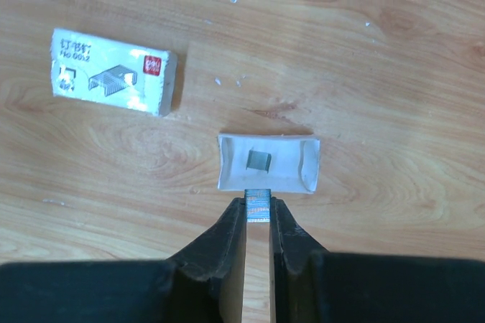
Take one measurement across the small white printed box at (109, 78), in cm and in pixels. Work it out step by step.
Actual size: about 2.9 cm
Edges: (105, 103), (117, 42)
Apparent size = sqrt((117 - 105)^2 + (103 - 42)^2) = 62 px
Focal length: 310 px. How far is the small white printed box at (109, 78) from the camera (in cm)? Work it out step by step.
Distance from the camera = focal length * actual size / apparent size = 310 * 2.9 / 62 = 14.5 cm
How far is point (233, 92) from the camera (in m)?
0.17
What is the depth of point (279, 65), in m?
0.16
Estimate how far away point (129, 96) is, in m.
0.15
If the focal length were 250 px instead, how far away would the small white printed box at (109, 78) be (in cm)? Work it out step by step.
Distance from the camera = focal length * actual size / apparent size = 250 * 2.9 / 62 = 11.7 cm
